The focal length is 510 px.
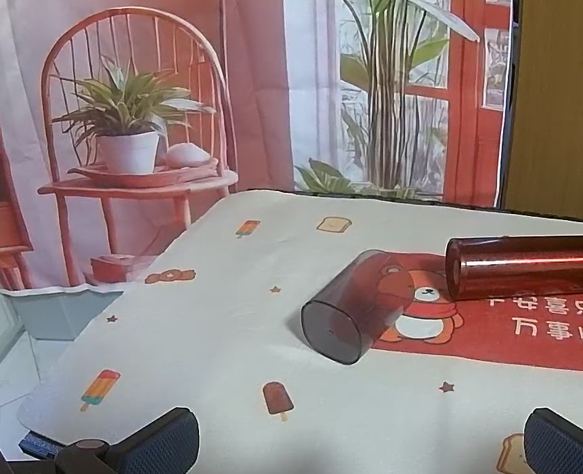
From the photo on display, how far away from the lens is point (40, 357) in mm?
1252

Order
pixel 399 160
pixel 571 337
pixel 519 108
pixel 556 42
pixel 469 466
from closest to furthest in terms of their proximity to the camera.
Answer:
pixel 469 466
pixel 571 337
pixel 556 42
pixel 519 108
pixel 399 160

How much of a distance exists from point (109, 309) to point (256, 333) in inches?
7.17

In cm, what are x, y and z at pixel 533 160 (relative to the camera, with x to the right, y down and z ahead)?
(41.7, -14.2, 80.7)

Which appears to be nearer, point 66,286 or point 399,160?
point 399,160

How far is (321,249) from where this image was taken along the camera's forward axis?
62.1 centimetres

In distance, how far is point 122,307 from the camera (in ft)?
1.770

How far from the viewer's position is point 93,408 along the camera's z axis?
404 mm

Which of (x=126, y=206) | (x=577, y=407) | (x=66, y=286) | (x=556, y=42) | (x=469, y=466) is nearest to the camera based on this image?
(x=469, y=466)

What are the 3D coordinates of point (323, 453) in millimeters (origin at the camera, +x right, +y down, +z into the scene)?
(21, 158, 347)

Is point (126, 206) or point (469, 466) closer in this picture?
point (469, 466)

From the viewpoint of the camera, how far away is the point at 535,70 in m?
0.748

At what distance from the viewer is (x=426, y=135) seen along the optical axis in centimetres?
87.3

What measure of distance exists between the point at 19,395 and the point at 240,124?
2.895 feet

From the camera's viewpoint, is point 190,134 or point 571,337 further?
point 190,134

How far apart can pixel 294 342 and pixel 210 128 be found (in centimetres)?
58.6

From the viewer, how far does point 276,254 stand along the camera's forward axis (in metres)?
0.615

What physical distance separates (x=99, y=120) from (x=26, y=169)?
0.776 ft

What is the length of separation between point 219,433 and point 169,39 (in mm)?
729

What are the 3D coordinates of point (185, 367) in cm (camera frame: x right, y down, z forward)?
(-9.8, 11.6, 44.4)

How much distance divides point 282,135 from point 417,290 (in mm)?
497

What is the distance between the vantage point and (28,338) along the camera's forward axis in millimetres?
1320

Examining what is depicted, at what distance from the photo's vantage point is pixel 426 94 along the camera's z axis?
84.2 cm
